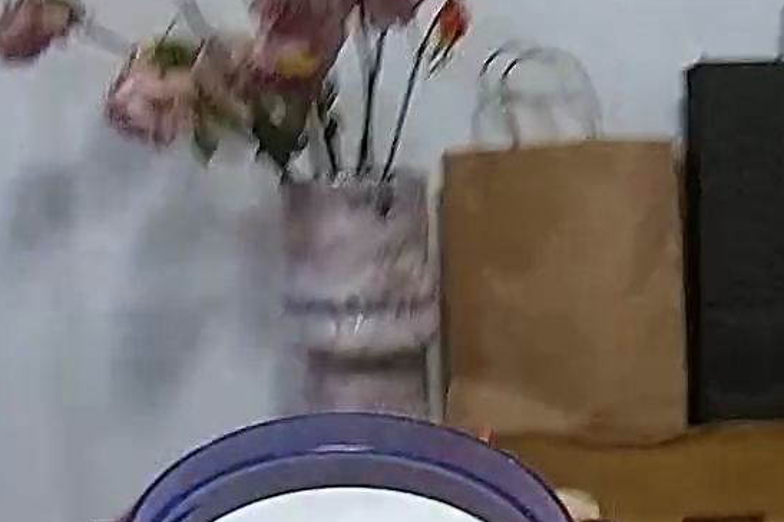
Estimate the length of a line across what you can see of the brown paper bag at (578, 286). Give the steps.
True size: about 21.1 cm
Edge pixels: (441, 289), (680, 284)
Apparent size = sqrt((680 - 441)^2 + (289 - 284)^2) = 239 px
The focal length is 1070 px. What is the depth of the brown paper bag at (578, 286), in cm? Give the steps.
Distance from the camera = focal length * true size / apparent size = 1070 * 21.1 / 239 = 94.5 cm
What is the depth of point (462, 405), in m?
0.930
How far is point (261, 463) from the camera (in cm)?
14.9
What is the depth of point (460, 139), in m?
0.968
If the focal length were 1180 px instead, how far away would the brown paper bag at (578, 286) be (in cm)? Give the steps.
Distance from the camera = focal length * true size / apparent size = 1180 * 21.1 / 239 = 104.2 cm
